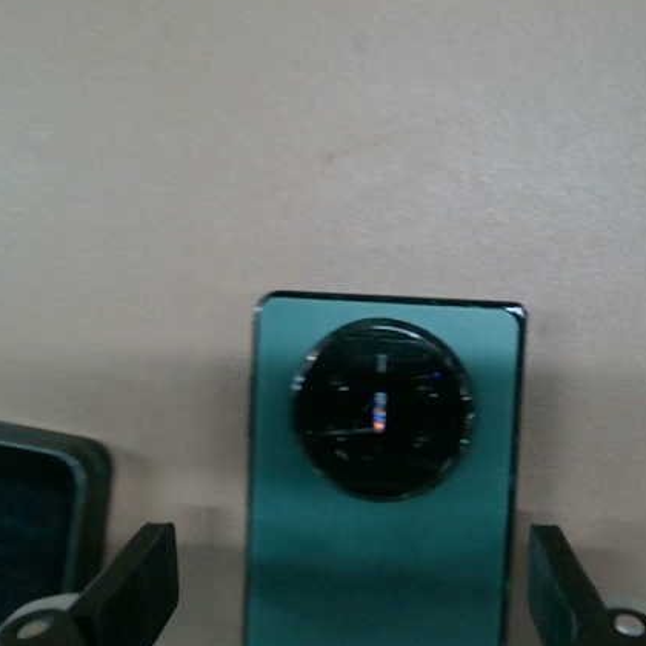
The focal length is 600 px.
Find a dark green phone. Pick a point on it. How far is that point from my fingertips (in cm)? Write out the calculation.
Where the fingertips would meet: at (353, 538), depth ~ 16.4 cm
Dark green phone: at (388, 397), depth ~ 15.0 cm
Forward = object depth - fingertip depth = 15.0 - 16.4 = -1.4 cm
Right of the fingertips ~ 1.0 cm
Down from the fingertips ~ -4.1 cm
Total distance = sqrt(forward**2 + right**2 + down**2) = sqrt((-1.4)**2 + 1.0**2 + (-4.1)**2) = 4.4 cm
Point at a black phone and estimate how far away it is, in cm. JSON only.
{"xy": [2, 505], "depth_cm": 16.3}
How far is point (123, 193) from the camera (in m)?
0.17
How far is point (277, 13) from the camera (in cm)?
16.3
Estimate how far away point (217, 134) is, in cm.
16.6
